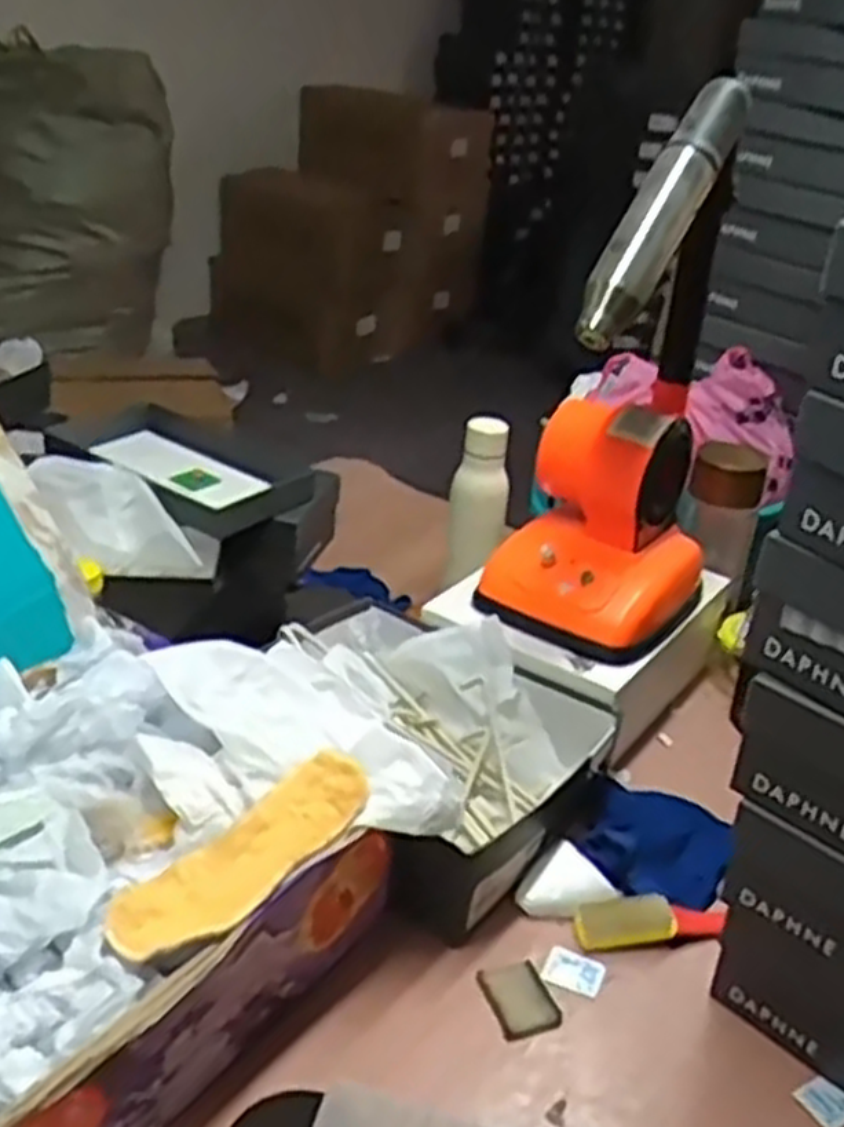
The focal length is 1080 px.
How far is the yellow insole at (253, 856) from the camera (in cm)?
71.8
